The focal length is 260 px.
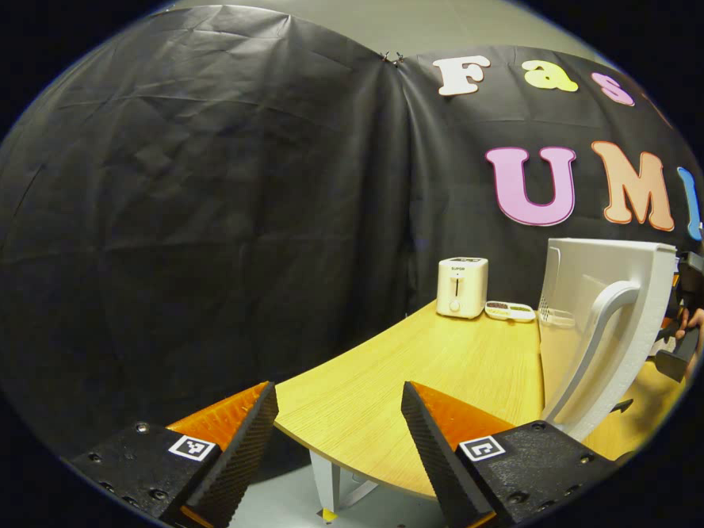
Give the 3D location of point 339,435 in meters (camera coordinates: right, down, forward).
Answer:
(-0.010, 0.207, 0.212)

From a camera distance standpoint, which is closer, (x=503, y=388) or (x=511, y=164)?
(x=503, y=388)

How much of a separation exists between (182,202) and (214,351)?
1.147ft

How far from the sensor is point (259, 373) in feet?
1.71

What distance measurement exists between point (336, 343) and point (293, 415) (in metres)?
0.44

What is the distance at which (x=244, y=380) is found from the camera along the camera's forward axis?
0.49 meters

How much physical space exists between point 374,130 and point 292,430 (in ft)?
2.94

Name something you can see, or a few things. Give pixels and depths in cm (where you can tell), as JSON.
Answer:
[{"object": "white toaster", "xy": [461, 287], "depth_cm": 58.2}, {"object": "door", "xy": [598, 319]}, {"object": "small white tray", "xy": [509, 311], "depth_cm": 59.2}, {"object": "wooden table", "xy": [422, 375], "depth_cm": 33.9}]

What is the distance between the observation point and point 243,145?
17.97 inches

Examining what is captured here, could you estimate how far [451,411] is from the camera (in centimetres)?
9.6

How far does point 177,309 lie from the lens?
394 mm

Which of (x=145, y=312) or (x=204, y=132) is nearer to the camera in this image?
(x=145, y=312)

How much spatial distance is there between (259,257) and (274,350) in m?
0.26

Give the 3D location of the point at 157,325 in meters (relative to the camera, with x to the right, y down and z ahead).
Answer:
(-0.367, 0.128, 0.362)

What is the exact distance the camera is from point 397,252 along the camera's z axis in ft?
2.75

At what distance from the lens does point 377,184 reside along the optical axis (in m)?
0.77

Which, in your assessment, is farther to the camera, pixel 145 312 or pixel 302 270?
pixel 302 270

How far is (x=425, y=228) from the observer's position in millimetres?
860
